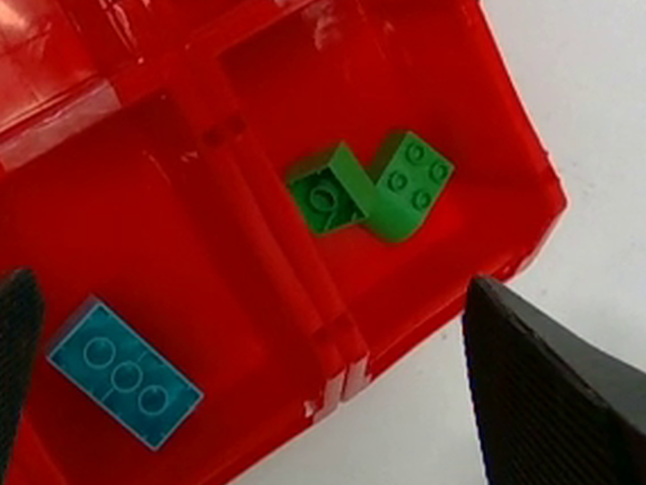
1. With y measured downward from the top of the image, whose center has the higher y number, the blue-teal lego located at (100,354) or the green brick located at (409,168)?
the blue-teal lego
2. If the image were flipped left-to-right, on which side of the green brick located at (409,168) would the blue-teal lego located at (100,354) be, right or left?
right
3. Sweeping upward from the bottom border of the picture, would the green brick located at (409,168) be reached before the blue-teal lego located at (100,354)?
no
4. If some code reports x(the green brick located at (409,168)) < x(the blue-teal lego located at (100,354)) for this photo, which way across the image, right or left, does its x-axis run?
left
